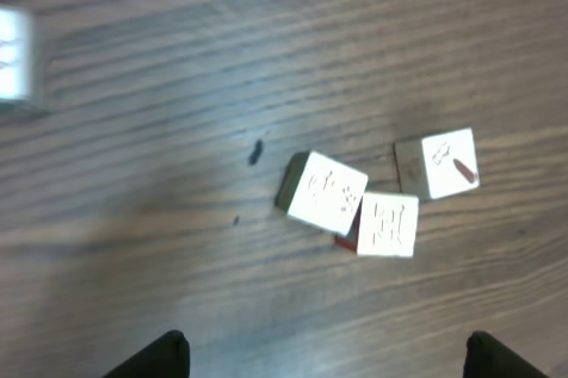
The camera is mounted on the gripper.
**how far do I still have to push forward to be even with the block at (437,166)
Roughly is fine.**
About 0.11 m.

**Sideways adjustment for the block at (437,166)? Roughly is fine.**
Right 0.06 m.

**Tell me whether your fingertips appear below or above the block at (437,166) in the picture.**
Below.

